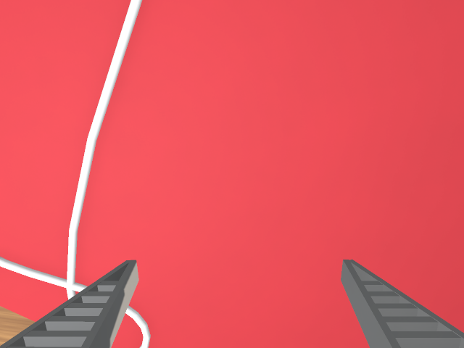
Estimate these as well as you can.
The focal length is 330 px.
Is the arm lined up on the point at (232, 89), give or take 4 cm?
nope

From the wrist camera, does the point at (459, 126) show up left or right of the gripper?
Looks like right.

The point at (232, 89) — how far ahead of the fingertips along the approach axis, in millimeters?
Still 94 mm.

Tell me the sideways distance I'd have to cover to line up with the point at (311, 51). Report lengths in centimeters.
4.0 cm right to line up with the point at (311, 51).

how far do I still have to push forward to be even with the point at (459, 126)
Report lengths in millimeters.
Roughly 93 mm.

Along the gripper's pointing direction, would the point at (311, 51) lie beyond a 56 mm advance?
yep

